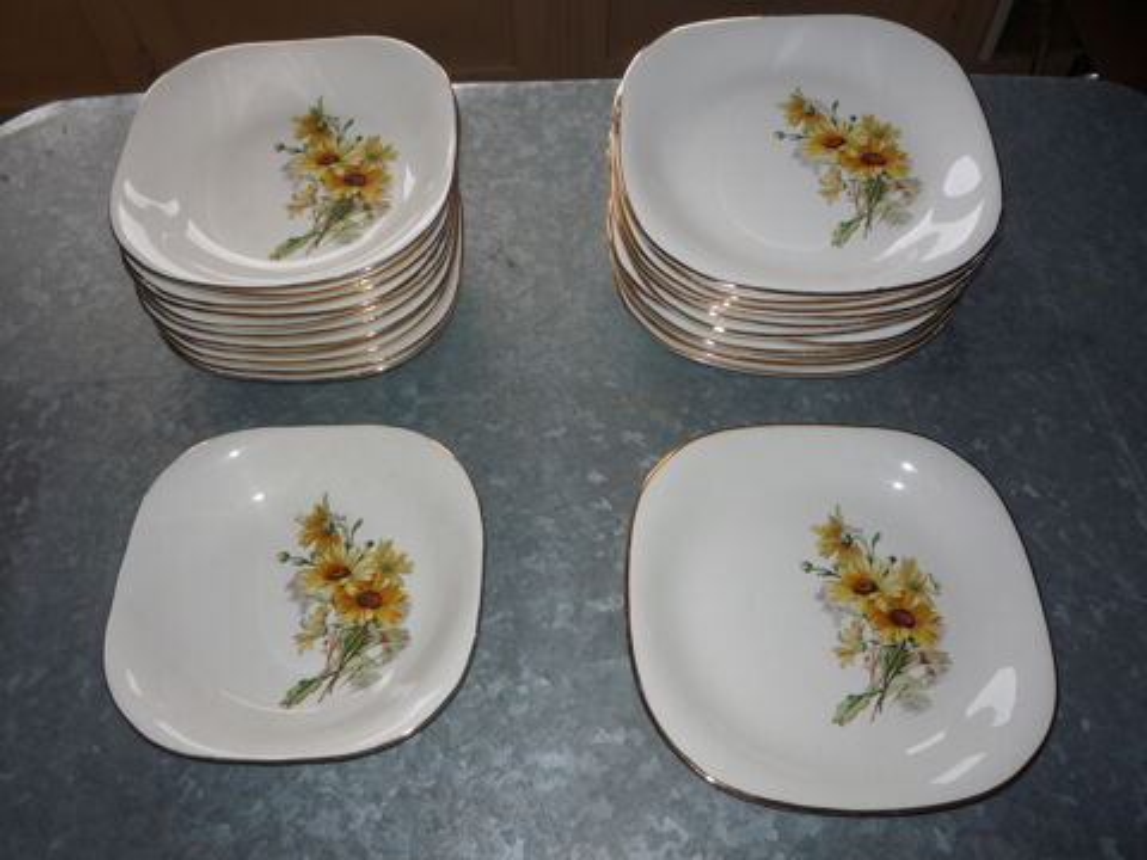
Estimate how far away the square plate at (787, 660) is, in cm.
59.1
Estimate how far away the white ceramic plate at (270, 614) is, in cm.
59.3
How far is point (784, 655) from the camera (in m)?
0.579
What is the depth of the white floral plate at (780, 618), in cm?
59.1
